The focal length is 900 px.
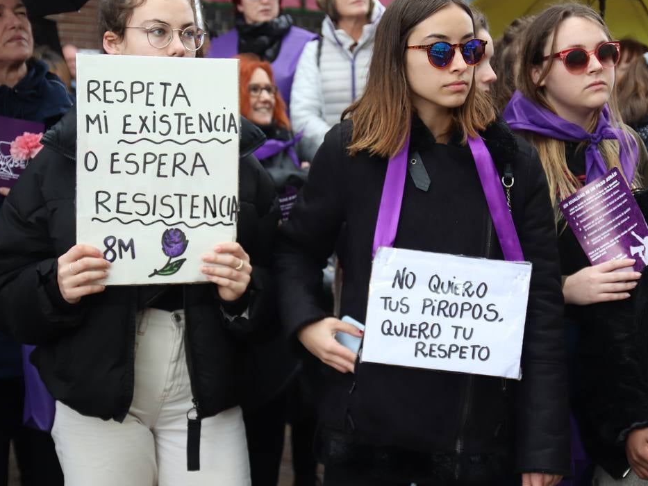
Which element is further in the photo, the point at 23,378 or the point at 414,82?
the point at 23,378

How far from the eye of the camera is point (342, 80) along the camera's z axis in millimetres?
4789

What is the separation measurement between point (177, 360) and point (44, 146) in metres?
0.72

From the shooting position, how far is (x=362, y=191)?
239cm

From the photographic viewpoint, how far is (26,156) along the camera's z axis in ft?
10.5

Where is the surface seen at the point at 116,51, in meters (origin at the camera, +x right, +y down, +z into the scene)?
(-0.60, -0.55, 2.62)

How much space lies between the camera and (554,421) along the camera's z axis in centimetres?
231

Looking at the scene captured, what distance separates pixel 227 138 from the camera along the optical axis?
7.68 ft

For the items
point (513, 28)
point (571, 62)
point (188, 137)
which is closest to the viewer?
point (188, 137)

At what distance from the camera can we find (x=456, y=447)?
2287 mm

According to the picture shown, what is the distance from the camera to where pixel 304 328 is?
240cm

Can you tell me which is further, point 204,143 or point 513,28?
point 513,28

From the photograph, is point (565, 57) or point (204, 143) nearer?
point (204, 143)

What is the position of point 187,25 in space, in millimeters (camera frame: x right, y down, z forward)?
(-383, -611, 2545)

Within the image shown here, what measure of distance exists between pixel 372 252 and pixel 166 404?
72 cm

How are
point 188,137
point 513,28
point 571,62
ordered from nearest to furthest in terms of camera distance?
point 188,137 → point 571,62 → point 513,28

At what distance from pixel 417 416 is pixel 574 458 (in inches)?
32.9

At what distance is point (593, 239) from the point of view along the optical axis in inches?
102

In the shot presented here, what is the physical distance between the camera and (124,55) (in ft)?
7.89

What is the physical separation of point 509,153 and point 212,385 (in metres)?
1.02

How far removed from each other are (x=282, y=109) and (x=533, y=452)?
103 inches

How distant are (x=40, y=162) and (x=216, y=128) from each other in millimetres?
550

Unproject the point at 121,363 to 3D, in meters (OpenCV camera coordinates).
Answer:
(-0.53, 0.32, 2.41)
